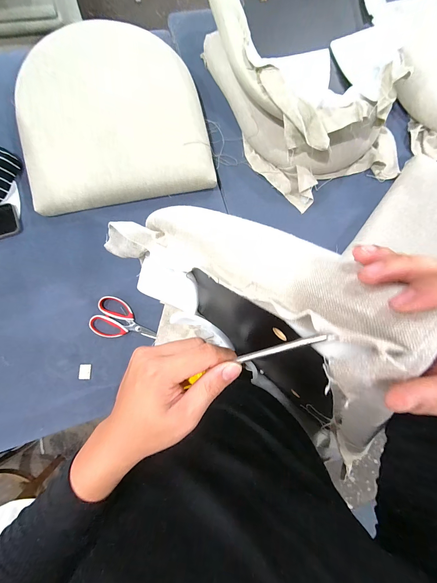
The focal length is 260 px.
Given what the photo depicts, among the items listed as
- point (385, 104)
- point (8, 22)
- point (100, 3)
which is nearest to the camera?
point (385, 104)

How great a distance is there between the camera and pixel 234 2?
0.608 metres

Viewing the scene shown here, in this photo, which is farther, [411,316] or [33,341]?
[33,341]

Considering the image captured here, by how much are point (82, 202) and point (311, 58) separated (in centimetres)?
63.9

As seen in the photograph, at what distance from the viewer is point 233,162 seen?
0.717m

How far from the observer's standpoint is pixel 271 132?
0.665 metres

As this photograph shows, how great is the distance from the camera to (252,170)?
2.352 feet

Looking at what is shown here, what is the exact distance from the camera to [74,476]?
0.240 metres

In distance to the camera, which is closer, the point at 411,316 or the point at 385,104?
the point at 411,316

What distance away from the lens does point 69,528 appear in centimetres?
24.4

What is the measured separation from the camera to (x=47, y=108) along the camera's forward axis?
1.969ft

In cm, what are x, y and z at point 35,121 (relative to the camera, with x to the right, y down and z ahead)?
(-42.7, -39.5, 59.7)

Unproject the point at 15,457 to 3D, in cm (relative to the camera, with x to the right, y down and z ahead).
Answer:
(-100.9, 82.3, 127.6)

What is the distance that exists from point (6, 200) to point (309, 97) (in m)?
0.774

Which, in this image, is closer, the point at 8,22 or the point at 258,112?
the point at 258,112

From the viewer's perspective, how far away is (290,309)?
0.201 meters

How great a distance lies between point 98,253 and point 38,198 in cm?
18.3

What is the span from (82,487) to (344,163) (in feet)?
2.921

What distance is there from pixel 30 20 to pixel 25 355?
4.323 feet

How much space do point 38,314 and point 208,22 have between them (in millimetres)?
934

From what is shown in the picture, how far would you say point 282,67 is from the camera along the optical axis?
589 millimetres

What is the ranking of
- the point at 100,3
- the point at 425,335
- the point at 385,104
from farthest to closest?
the point at 100,3
the point at 385,104
the point at 425,335

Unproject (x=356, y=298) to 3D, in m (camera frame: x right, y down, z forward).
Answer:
(0.090, 0.005, 0.167)
